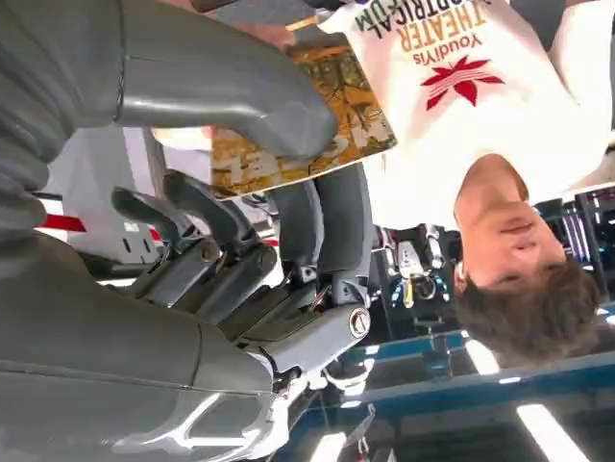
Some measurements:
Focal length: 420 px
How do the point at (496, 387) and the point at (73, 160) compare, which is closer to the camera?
The nearer one is the point at (73, 160).
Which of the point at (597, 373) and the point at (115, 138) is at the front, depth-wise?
The point at (115, 138), by the look of it.
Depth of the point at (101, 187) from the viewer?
1.34 meters.
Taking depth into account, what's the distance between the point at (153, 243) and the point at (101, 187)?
My estimate is 0.25 meters.
